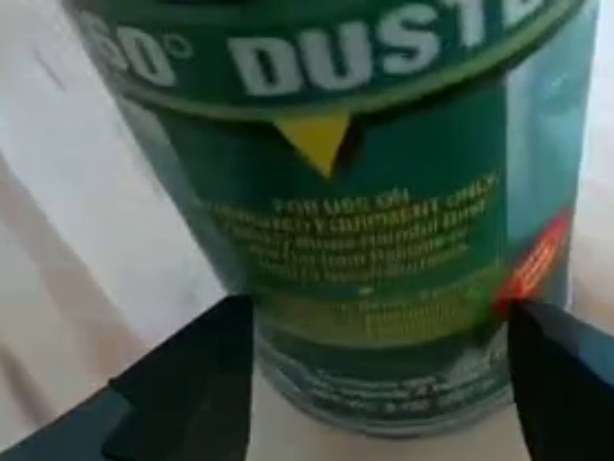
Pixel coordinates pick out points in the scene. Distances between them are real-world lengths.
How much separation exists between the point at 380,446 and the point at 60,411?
0.244 ft

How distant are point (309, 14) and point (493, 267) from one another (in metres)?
0.050

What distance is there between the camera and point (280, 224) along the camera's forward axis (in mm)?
87

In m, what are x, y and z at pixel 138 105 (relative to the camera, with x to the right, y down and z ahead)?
(-0.019, -0.014, 0.080)

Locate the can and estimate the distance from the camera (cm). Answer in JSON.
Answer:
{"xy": [364, 118], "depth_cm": 7.2}

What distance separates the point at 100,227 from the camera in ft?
0.656

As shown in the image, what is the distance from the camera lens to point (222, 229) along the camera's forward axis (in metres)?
0.093

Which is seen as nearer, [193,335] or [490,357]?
[193,335]

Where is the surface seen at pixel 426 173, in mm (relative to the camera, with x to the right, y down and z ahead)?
(13, -6, 80)

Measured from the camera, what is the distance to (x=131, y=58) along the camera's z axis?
0.073m

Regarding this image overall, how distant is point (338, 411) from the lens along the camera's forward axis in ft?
0.427

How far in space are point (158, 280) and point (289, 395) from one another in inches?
2.24

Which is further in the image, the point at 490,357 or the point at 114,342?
the point at 114,342

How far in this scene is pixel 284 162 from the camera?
78 millimetres

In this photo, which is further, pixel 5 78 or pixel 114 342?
pixel 5 78

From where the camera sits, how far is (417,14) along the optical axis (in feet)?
0.209

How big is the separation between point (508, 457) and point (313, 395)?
43 millimetres

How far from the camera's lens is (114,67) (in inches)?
3.05
